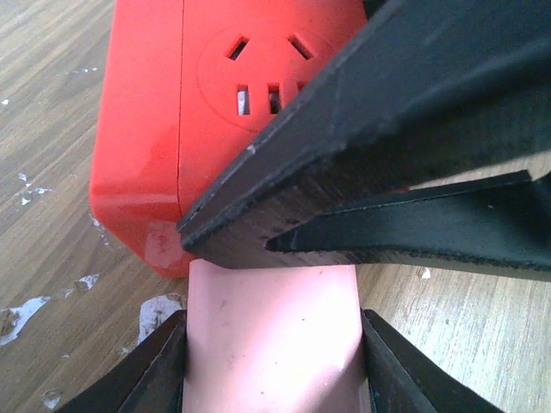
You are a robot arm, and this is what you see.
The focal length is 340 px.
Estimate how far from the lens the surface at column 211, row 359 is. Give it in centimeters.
About 7.4 cm.

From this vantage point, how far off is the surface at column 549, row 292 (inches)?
About 4.6 in.

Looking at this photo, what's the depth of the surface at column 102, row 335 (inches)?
About 4.0 in.

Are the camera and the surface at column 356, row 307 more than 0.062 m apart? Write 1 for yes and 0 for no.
1

